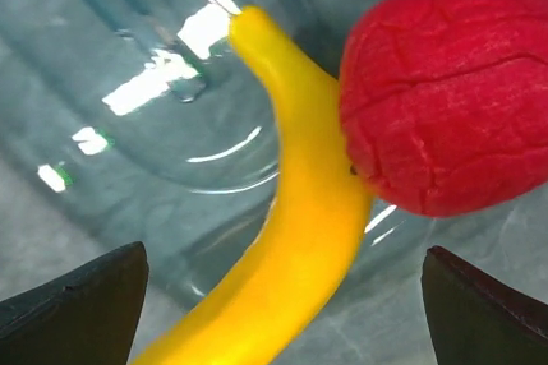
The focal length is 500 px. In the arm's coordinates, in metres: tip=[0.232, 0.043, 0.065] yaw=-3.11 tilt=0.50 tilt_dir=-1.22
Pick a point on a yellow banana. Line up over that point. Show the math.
Yellow banana: pixel (286, 276)
Going straight down, the gripper lands at: (292, 231)
Error right in the picture ≈ -0.001 m
Error up in the picture ≈ -0.015 m
Picture right, in the arm's axes = (cos(yaw), sin(yaw)) = (cos(-3.11), sin(-3.11)) = (-1.000, -0.032)
Picture up, in the arm's axes = (-sin(yaw), cos(yaw)) = (0.032, -1.000)
Move = error right × picture right + error up × picture up = -0.001 × (-1.000, -0.032) + (-0.015) × (0.032, -1.000) = (0.001, 0.015) m
Target = tip + move = (0.232, 0.043) + (0.001, 0.015) = (0.233, 0.058) m
Distance to move = √(0.001² + 0.015²) = 0.015 m
Lined up already (within 0.02 m)? 0.015 < 0.02, so yes
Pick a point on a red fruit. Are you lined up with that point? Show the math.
Red fruit: pixel (469, 91)
Going straight down, the gripper lands at: (292, 231)
Error right in the picture ≈ 0.048 m
Error up in the picture ≈ 0.053 m
Picture right, in the arm's axes = (cos(yaw), sin(yaw)) = (cos(-3.11), sin(-3.11)) = (-1.000, -0.032)
Picture up, in the arm's axes = (-sin(yaw), cos(yaw)) = (0.032, -1.000)
Move = error right × picture right + error up × picture up = 0.048 × (-1.000, -0.032) + 0.053 × (0.032, -1.000) = (-0.046, -0.055) m
Target = tip + move = (0.232, 0.043) + (-0.046, -0.055) = (0.186, -0.012) m
Distance to move = √((-0.046)² + (-0.055)²) = 0.072 m
Lined up (within 0.02 m)? 0.072 ≥ 0.02, so no
